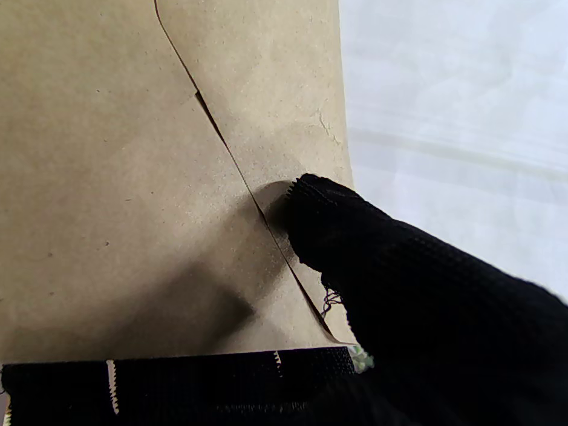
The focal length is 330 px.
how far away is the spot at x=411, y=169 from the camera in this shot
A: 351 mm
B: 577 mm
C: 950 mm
B
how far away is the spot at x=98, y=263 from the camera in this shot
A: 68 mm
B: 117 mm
A
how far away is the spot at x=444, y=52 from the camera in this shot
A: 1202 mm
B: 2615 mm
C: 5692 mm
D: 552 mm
D
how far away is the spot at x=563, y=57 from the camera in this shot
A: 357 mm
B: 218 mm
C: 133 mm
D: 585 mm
D
